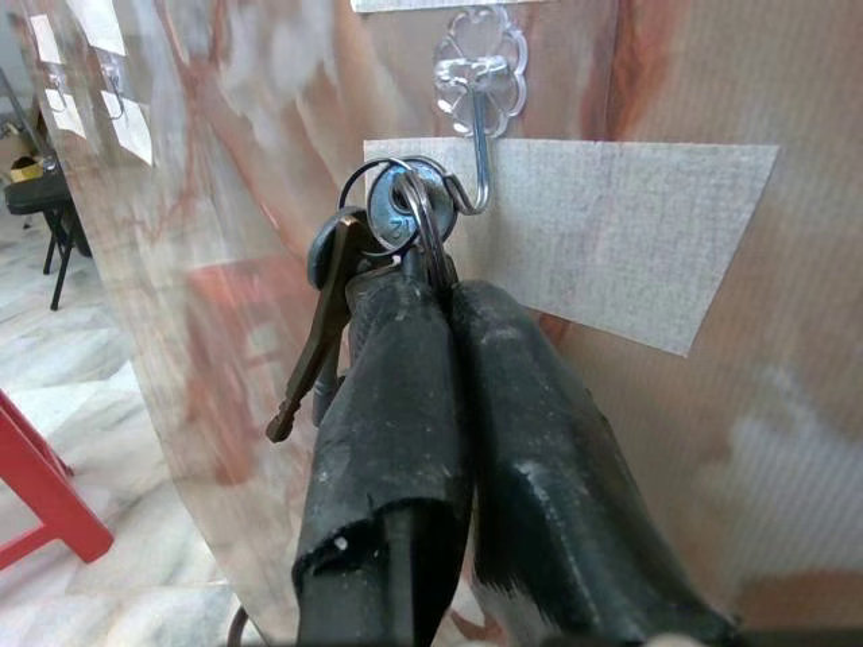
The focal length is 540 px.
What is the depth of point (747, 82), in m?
0.072
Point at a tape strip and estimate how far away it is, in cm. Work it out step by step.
Location: (612, 236)
Endpoints: (573, 319), (630, 143)
Apparent span = √((630 - 573)² + (319 - 143)²) = 185 px
Actual span ≈ 3.5 cm
Depth = focal length · actual span / apparent span = 540 · 3.5 / 185 = 10.2 cm
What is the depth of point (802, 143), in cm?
6.9
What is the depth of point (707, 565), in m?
0.104
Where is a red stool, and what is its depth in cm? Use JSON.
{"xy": [34, 471], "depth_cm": 95.4}
